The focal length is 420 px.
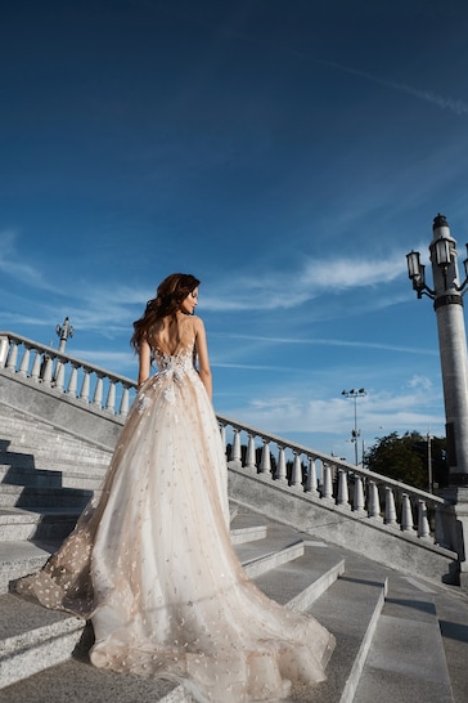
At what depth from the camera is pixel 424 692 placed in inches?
109

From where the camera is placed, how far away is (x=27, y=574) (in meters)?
2.94

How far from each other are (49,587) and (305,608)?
8.42 ft

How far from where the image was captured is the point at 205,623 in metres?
2.39

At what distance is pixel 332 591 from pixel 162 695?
3.72m

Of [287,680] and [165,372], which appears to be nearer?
[287,680]

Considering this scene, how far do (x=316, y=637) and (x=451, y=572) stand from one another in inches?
240

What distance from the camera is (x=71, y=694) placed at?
1.91 metres

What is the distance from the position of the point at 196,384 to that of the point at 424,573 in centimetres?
659

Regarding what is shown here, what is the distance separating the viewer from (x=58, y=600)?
2543 mm

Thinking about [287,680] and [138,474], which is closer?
[287,680]

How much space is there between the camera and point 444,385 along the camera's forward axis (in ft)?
28.8

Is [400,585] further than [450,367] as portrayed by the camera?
No

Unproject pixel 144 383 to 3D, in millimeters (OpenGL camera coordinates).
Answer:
(-772, -276, -3613)

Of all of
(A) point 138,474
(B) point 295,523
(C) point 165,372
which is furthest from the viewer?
(B) point 295,523

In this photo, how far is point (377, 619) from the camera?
4450mm

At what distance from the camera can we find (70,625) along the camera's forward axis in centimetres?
236

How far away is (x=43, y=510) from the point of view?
4.55 meters

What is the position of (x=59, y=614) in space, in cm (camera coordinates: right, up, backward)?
(-99, -150, -239)

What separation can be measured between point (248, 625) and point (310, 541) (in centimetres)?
551

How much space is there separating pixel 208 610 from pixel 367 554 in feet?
20.9

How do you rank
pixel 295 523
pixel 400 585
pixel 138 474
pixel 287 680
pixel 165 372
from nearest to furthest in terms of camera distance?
pixel 287 680 < pixel 138 474 < pixel 165 372 < pixel 400 585 < pixel 295 523

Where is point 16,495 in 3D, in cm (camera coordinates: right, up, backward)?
(-240, -158, -460)
